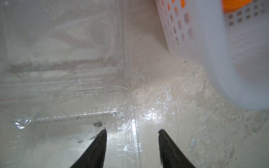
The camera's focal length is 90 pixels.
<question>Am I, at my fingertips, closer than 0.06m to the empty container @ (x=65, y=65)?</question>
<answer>no</answer>
